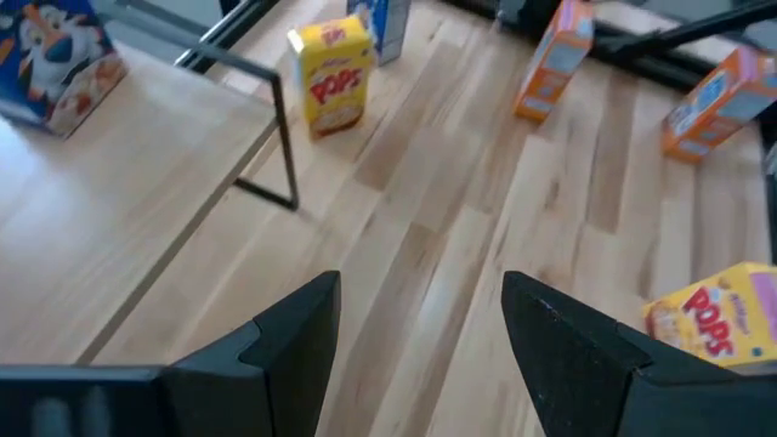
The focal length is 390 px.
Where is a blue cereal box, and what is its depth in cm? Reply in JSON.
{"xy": [61, 64], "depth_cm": 24.0}
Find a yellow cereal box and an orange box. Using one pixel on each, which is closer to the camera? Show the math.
Yellow cereal box: at (330, 44), depth ≈ 37.1 cm
Orange box: at (735, 92), depth ≈ 43.5 cm
Comparison: 37.1 < 43.5
Closer: yellow cereal box
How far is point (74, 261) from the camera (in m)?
0.222
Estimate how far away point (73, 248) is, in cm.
22.6
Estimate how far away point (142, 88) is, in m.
0.287
